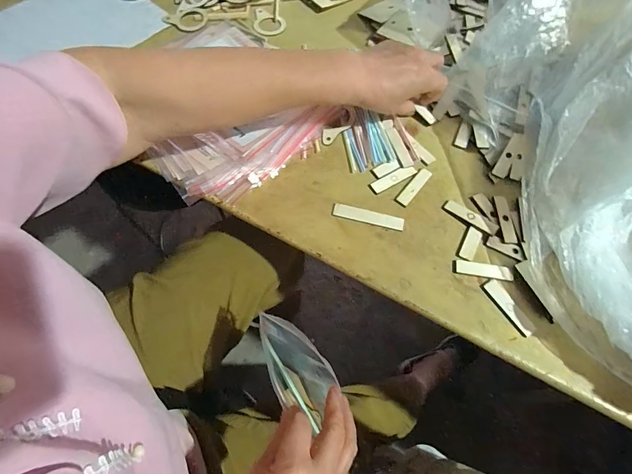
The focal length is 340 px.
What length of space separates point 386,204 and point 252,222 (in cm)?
15.5

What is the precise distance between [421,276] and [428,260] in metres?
0.021

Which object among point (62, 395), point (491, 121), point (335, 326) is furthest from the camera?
point (335, 326)

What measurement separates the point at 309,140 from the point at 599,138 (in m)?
0.304

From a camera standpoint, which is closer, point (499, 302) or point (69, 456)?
point (69, 456)

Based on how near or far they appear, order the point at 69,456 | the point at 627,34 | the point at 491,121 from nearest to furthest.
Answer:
the point at 69,456, the point at 627,34, the point at 491,121

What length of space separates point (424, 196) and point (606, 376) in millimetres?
242

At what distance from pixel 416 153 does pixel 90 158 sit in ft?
1.122

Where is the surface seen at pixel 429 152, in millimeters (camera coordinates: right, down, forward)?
(142, -105, 428)

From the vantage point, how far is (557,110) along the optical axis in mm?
365

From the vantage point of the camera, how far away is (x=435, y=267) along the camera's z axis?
0.364 meters

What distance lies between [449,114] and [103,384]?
19.16 inches

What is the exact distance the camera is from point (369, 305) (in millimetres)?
1087

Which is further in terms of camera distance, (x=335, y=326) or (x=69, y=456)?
(x=335, y=326)

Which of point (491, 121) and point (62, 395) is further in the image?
point (491, 121)

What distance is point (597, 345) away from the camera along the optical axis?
0.316 m

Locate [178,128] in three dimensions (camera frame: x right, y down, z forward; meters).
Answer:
(-0.127, -0.100, 0.317)

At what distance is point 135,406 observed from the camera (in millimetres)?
315

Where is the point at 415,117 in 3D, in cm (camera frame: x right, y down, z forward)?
(13.1, -15.7, 44.8)

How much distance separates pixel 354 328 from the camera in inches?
41.86

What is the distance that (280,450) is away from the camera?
27.6 cm

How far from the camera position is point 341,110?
1.439 ft

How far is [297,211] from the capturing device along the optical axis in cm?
39.2
